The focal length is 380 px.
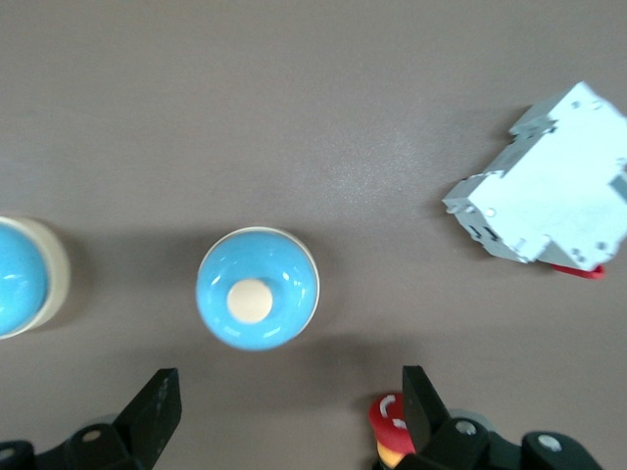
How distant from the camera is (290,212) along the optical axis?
0.200 meters

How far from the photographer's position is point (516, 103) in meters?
0.198

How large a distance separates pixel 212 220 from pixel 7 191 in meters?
0.108

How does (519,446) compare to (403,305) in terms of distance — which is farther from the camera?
(403,305)

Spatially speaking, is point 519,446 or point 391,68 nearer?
point 519,446

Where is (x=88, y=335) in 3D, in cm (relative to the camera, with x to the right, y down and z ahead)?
(-12.2, 5.3, 20.1)

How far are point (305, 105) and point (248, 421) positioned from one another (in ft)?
0.565

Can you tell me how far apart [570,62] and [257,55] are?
164 millimetres

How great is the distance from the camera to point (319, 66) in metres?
0.195

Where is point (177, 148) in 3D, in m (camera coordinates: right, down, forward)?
(-0.072, -0.046, 0.196)

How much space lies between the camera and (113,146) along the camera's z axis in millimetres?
195

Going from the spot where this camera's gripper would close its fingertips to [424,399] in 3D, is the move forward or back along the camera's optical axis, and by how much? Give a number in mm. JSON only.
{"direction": "back", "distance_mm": 42}

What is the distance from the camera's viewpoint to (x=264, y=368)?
20.4 centimetres

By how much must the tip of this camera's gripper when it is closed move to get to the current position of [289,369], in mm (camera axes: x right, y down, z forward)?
(-3, 12, 41)

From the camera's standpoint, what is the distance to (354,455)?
208 millimetres

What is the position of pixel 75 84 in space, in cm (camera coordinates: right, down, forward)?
(-12.3, -7.8, 19.3)

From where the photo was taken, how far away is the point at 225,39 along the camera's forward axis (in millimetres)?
193

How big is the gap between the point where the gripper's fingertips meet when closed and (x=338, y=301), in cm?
5.2

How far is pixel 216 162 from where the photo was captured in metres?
0.197

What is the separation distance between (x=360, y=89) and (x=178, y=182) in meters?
0.106

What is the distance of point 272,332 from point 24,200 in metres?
0.149

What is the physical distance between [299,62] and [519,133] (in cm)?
12.0

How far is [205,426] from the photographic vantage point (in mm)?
205

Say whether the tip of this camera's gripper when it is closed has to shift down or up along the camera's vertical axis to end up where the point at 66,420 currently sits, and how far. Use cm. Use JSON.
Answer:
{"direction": "down", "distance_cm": 4.0}
